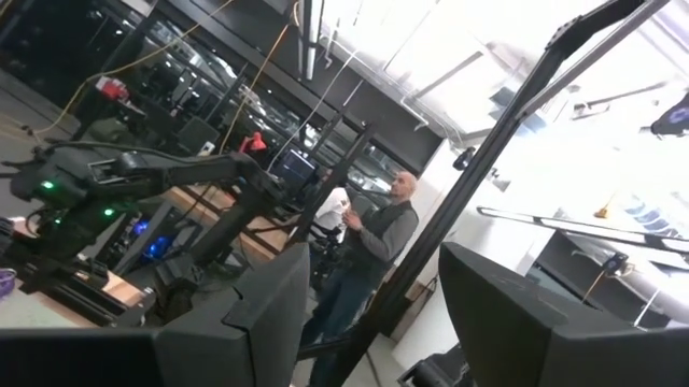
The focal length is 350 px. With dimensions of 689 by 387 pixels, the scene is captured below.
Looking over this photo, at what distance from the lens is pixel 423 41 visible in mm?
3553

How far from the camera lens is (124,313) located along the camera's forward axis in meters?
0.68

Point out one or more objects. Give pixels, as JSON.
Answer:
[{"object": "person", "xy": [361, 263]}]

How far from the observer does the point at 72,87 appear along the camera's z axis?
3.90 meters

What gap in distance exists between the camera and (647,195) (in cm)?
305.1

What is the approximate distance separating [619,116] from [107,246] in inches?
155.77

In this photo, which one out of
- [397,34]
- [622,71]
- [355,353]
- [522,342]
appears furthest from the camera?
[397,34]

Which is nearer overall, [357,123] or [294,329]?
[294,329]

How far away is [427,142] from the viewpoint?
4879 mm

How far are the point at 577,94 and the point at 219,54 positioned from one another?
392.0 cm

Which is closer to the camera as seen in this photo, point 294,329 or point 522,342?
point 522,342

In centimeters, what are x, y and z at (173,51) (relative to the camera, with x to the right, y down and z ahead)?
(-209.7, -176.9, 419.4)

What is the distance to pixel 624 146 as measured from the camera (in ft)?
9.75

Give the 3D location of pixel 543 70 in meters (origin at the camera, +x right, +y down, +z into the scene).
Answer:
(0.439, -0.283, 0.773)

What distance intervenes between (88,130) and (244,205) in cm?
417.0

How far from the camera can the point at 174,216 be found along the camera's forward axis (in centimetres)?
200.6

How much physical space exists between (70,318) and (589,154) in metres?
3.91

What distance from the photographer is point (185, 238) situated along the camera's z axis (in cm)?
260.6
